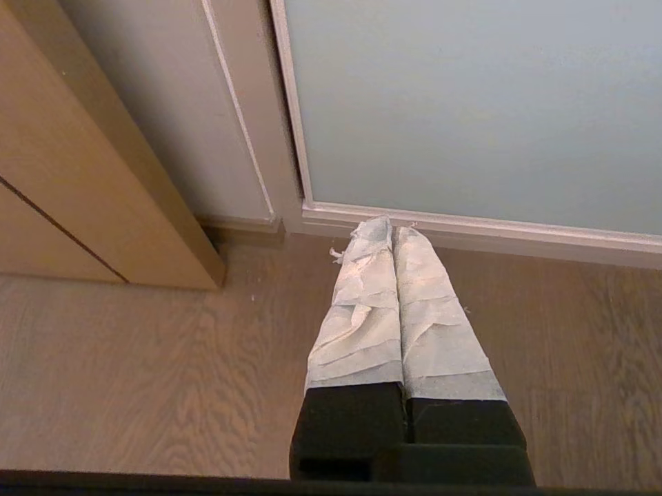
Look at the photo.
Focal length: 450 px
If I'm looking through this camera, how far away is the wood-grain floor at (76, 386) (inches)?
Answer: roughly 28.3 in
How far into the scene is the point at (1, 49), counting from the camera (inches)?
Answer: roughly 12.8 in
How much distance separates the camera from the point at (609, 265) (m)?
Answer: roughly 0.777 m
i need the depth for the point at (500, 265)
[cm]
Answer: roughly 78.5 cm
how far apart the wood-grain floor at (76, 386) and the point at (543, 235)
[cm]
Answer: roughly 80.3 cm
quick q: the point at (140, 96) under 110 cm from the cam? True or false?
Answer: true
